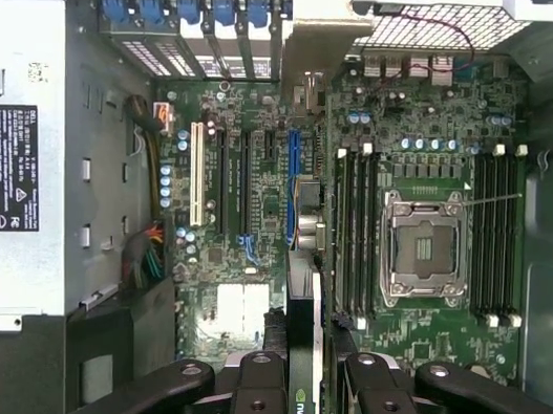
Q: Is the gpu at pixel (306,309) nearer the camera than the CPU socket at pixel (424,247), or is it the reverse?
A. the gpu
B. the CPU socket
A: A.
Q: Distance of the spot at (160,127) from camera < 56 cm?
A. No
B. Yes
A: B.
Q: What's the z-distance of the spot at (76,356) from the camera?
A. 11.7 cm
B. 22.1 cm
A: B.
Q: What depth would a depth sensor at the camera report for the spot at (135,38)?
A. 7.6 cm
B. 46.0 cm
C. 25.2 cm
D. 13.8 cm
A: C.
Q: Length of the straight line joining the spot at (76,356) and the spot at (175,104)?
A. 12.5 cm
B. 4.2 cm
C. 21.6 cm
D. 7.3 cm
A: C.
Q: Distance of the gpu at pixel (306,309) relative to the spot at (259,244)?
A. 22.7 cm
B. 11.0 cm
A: A.
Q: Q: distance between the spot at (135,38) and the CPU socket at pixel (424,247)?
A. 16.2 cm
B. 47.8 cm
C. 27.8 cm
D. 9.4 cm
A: C.
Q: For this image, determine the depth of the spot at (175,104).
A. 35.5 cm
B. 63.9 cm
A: A.
